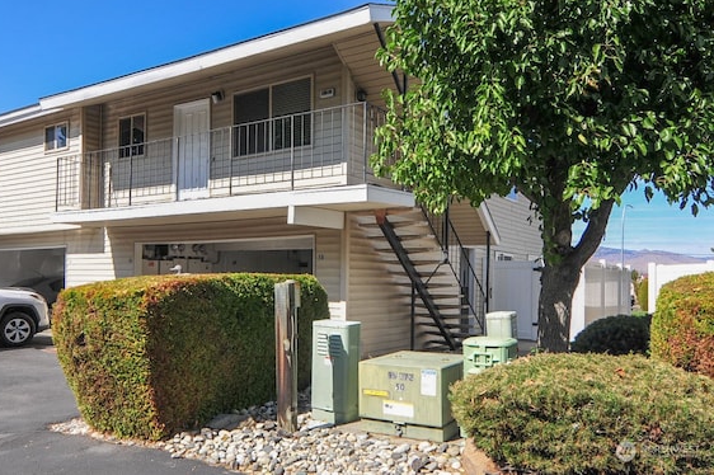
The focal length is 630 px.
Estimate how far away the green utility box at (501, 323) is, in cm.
622.7
